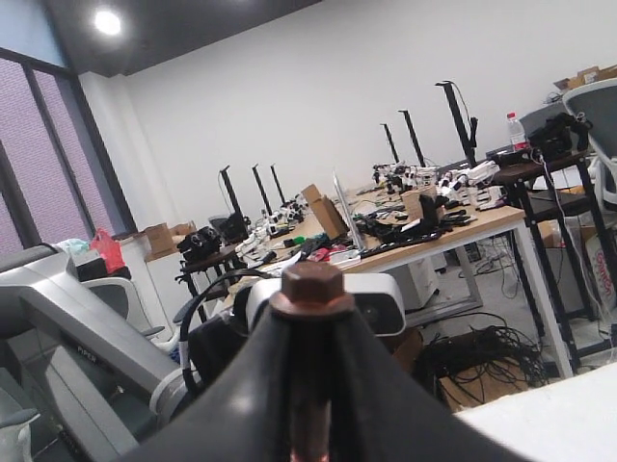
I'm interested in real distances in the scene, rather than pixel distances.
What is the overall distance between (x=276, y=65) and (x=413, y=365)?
388.2cm

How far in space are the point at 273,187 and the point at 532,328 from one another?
10.835 ft

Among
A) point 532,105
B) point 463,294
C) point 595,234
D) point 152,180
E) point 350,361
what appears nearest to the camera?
point 350,361

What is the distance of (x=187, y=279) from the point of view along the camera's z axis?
2.741m

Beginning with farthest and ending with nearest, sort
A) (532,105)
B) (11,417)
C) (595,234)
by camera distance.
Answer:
(532,105) → (595,234) → (11,417)

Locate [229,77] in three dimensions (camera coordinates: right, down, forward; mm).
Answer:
(-879, -1450, 5199)

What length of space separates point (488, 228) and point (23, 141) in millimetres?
3619

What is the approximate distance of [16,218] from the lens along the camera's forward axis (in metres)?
3.380

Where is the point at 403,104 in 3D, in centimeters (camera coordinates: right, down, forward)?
(97.6, -109.7, 494.3)

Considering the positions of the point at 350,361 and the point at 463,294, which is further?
the point at 463,294

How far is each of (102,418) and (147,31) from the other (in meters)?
5.436

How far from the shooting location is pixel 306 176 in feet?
16.815

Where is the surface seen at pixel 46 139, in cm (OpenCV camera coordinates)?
(-223.7, -59.7, 404.8)

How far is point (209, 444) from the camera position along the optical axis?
0.063 m

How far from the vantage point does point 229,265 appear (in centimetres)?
264.7

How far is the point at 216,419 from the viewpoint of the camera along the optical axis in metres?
0.070

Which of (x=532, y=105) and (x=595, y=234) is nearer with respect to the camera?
(x=595, y=234)

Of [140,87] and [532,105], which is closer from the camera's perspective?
[532,105]

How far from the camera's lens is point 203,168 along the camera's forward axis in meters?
5.297

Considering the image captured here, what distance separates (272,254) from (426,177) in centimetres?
108.4

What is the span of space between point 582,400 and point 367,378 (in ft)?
2.202

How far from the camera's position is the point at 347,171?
506.7 centimetres

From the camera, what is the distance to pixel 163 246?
4.574 metres
